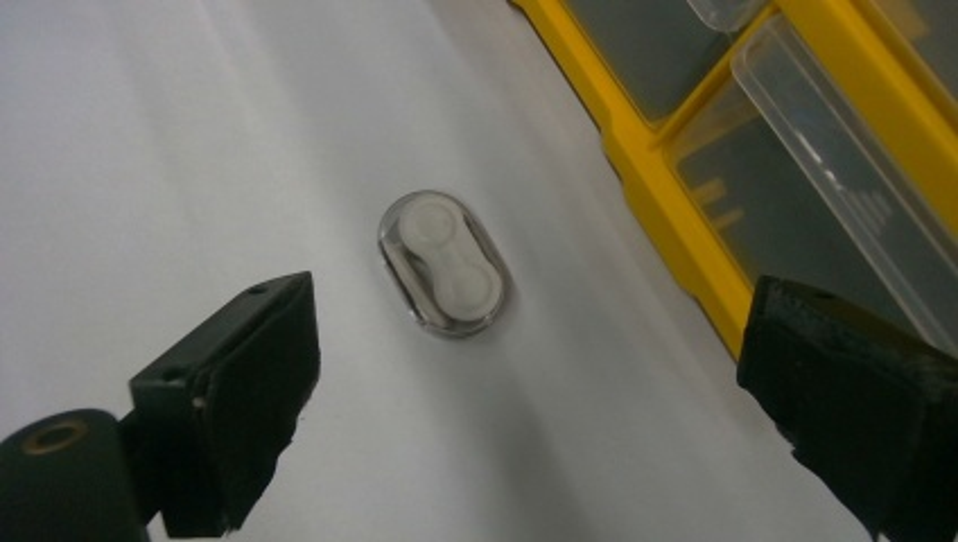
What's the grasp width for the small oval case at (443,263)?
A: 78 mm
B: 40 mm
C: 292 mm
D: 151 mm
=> B
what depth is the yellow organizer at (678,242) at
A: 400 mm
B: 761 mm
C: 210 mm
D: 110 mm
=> C
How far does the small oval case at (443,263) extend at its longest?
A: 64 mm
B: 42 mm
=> A
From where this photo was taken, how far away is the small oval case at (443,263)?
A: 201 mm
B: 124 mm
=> A
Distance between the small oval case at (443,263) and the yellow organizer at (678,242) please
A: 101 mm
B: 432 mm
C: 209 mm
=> A
